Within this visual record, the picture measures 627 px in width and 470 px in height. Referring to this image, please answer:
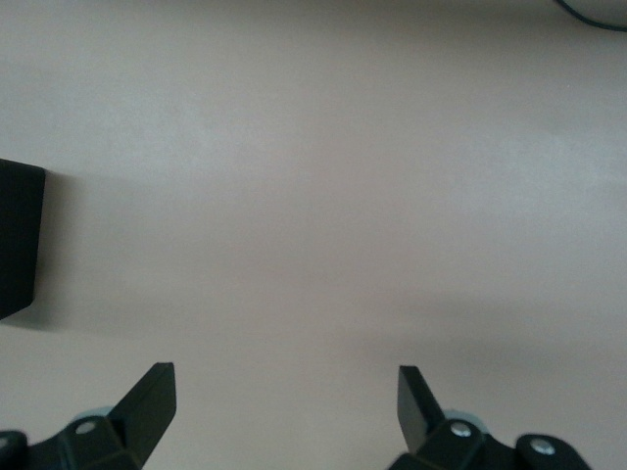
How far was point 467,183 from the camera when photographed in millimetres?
569

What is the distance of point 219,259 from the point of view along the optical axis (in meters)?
0.587

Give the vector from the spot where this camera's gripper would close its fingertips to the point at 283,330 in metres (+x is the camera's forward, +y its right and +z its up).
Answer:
(0.430, -0.040, -0.087)

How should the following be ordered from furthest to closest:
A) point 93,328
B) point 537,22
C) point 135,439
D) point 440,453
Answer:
point 93,328, point 537,22, point 135,439, point 440,453

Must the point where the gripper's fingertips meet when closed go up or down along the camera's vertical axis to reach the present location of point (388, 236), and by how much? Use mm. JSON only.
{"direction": "up", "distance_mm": 60}

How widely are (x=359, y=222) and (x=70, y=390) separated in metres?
0.540

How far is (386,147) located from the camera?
56.7cm

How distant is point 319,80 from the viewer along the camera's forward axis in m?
0.560

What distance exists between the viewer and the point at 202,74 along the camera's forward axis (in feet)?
1.846

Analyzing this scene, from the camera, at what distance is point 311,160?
1.871 ft

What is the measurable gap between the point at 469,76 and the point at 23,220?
2.241 ft

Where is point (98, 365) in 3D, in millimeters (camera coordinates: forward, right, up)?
(606, -351, -209)

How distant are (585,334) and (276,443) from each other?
0.517m

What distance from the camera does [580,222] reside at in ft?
1.871

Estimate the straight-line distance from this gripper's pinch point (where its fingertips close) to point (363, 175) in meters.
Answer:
0.442

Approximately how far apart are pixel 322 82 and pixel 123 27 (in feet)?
1.008

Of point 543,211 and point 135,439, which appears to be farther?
point 543,211

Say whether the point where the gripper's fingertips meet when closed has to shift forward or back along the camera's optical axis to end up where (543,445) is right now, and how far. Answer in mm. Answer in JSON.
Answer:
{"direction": "back", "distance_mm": 69}

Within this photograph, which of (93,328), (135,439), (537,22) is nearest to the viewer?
(135,439)

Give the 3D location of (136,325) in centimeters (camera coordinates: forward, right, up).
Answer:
(59.9, -28.5, -14.2)

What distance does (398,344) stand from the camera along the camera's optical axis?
592 millimetres

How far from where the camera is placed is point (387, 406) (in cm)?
60.1

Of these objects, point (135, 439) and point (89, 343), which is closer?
point (135, 439)

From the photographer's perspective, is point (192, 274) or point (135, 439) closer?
point (135, 439)

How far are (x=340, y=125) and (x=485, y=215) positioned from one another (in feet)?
0.846

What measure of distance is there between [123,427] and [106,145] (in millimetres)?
566

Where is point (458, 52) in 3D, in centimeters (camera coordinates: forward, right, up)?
(55.2, 20.9, 27.1)
